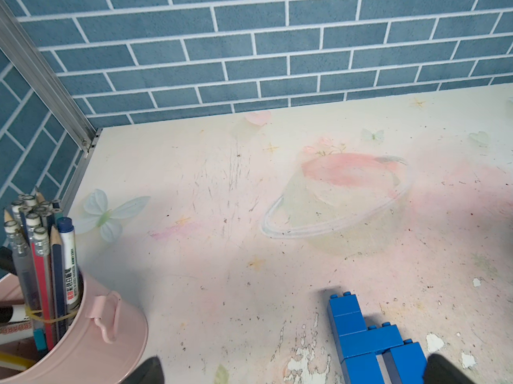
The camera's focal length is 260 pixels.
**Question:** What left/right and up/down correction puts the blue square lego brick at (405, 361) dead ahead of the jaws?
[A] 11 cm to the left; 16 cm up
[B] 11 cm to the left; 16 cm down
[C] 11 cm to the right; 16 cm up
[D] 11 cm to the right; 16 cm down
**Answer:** D

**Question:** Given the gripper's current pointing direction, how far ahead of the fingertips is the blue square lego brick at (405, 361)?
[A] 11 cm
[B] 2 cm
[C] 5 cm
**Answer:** A

